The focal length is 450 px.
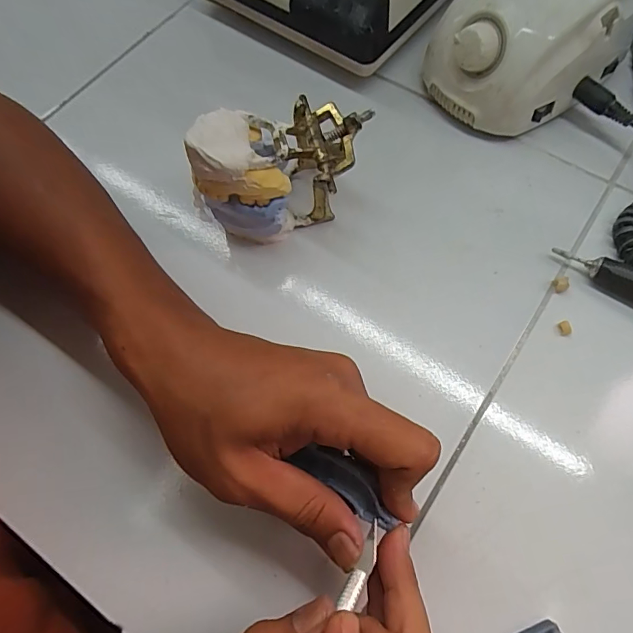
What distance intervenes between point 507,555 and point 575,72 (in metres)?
0.317

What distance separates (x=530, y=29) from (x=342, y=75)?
14.1cm

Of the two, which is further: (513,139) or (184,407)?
(513,139)

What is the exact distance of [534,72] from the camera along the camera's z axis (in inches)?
11.36

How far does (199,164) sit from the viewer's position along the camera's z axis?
0.261 meters

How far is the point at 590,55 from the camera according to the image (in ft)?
0.980

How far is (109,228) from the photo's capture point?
0.863 feet

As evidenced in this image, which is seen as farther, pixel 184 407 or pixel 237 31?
pixel 237 31

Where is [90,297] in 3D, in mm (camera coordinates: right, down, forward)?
(-109, -9, 231)

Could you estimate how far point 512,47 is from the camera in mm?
289

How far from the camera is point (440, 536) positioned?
0.239 meters

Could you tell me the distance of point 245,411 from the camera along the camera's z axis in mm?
196

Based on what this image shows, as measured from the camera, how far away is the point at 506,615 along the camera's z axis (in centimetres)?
22.2

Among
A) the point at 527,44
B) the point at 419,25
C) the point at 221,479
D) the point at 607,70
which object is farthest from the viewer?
the point at 419,25

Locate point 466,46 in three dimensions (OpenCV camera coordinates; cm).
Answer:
(10.0, -17.8, 29.1)

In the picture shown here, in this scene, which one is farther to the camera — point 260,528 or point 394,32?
point 394,32

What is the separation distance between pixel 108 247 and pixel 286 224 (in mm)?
111

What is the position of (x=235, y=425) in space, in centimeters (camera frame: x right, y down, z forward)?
(-3.4, 4.6, 19.5)

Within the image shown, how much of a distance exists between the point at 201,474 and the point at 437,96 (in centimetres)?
31.3

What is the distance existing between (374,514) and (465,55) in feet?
0.942

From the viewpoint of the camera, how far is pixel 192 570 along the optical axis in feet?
0.813

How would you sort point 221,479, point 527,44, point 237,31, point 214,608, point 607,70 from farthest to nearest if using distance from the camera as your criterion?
1. point 237,31
2. point 607,70
3. point 527,44
4. point 214,608
5. point 221,479

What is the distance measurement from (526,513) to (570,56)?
0.291 m
